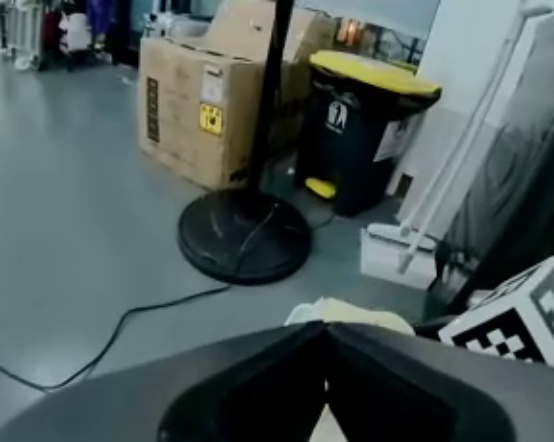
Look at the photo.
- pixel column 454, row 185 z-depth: 928 mm
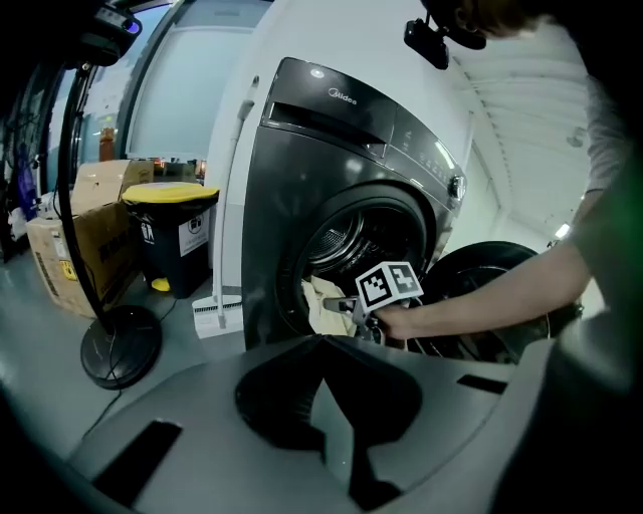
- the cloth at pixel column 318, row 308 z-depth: 372 mm
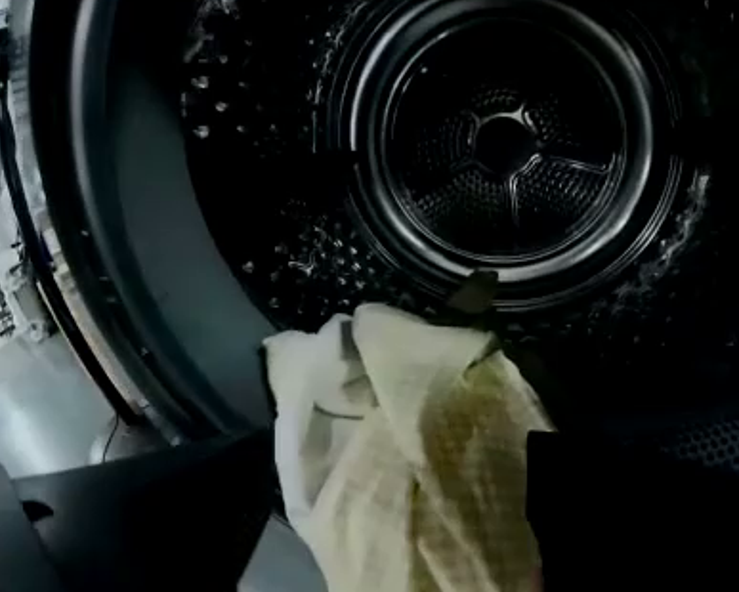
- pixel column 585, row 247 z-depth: 406 mm
